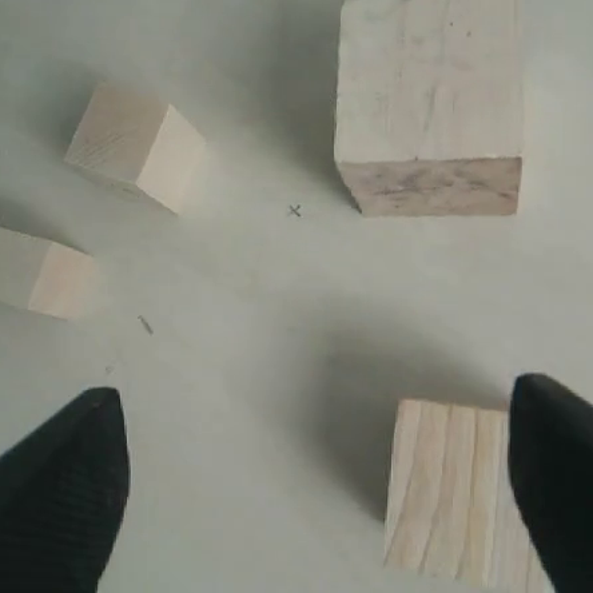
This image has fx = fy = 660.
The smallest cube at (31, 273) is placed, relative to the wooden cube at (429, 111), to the left in this shot.
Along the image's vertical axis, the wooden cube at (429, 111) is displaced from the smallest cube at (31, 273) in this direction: up.
